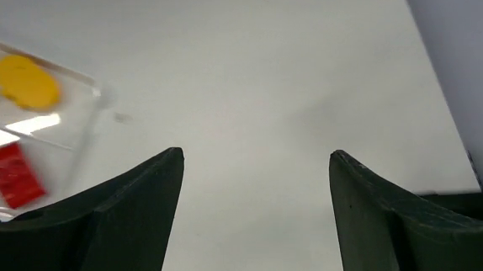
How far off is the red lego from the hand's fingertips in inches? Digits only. 11.4
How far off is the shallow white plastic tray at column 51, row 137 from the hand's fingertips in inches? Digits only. 12.5
